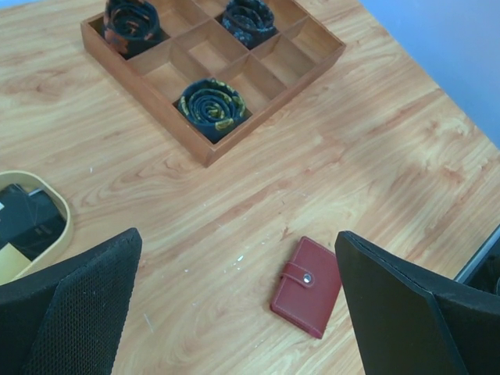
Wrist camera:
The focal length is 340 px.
Estimate depth: the red cover near (309, 284). Measure in inches. Roughly is fine.

16

Not the length, the width: how wide is the red cover near (309, 284) (inches)? Roughly is fine.

3

